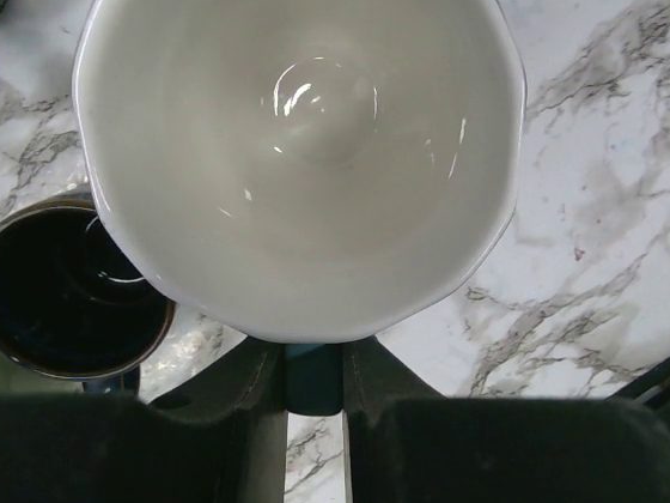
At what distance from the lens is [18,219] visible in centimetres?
14.8

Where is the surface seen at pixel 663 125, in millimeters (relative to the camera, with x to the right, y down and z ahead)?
(192, -74, 269)

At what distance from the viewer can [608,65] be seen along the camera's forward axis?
0.254 m

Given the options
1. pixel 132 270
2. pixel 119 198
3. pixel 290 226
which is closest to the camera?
pixel 119 198

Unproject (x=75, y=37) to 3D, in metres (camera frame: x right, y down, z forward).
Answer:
(-0.114, -0.094, 0.205)

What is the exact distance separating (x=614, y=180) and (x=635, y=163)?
0.053 feet

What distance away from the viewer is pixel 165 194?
0.330ft

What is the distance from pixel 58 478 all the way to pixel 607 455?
3.8cm

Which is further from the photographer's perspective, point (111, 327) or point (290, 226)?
point (111, 327)

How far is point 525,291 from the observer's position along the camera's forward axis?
0.921 ft

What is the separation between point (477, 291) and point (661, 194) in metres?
0.129

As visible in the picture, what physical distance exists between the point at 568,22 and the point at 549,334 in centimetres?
18.0

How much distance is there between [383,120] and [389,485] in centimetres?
10.4

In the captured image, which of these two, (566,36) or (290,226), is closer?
(290,226)

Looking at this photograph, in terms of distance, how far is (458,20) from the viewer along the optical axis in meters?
0.093

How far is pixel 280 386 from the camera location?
82mm

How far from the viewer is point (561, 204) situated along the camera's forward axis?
0.887ft

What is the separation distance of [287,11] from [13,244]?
122 mm

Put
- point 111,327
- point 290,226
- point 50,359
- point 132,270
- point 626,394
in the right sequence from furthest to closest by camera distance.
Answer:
point 626,394, point 132,270, point 111,327, point 50,359, point 290,226

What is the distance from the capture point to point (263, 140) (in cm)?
12.1

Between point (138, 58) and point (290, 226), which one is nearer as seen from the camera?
point (138, 58)

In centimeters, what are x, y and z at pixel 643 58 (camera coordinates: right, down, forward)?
(17.1, -10.7, 25.7)

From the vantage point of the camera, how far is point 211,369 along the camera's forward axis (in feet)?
0.293
